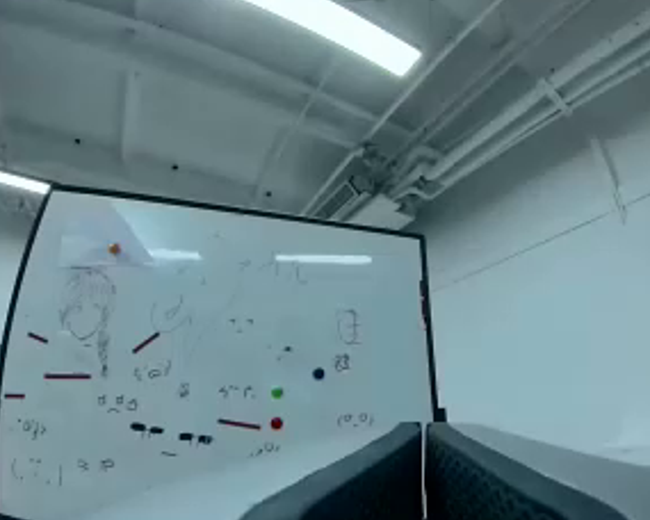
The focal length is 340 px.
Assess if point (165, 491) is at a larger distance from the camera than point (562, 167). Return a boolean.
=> false
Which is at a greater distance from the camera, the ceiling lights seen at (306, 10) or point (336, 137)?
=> point (336, 137)
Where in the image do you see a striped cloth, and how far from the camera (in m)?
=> not found
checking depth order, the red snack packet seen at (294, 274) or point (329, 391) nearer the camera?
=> not in frame
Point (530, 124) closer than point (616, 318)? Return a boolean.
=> false
